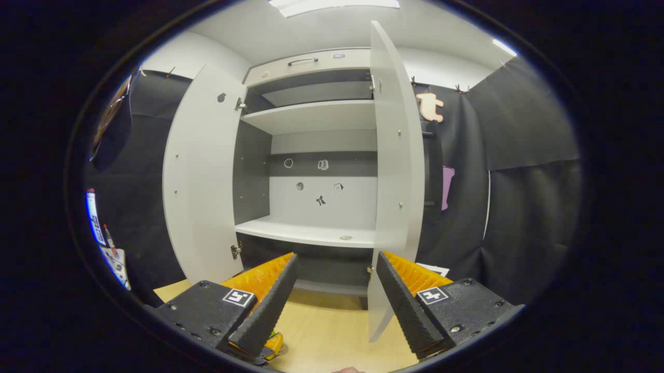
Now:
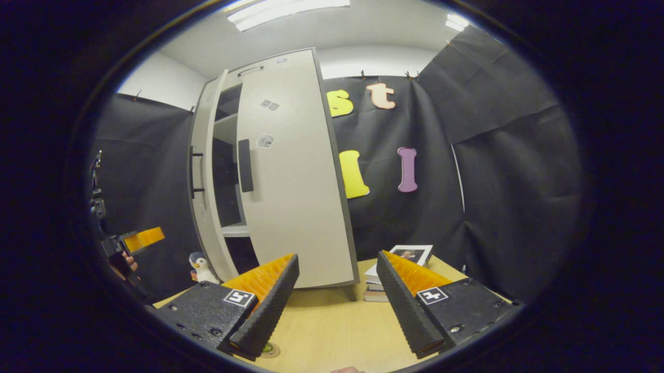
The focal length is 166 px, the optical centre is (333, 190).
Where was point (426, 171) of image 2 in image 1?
[459, 193]
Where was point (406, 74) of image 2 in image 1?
[457, 88]
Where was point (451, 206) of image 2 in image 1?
[472, 231]
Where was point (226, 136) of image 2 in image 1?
[268, 126]
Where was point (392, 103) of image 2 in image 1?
[440, 117]
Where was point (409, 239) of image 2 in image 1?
[425, 255]
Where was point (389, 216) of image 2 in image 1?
hidden
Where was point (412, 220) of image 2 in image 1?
[434, 238]
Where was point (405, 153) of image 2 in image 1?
[444, 171]
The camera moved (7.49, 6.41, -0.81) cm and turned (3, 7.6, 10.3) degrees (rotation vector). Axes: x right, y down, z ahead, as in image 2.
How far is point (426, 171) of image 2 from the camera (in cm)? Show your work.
Match in image 1: (459, 193)
Lens distortion: too large to triangulate
Depth: about 87.5 cm
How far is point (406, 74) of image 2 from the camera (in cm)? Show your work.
Match in image 1: (457, 88)
Lens distortion: too large to triangulate
Depth: about 91.0 cm
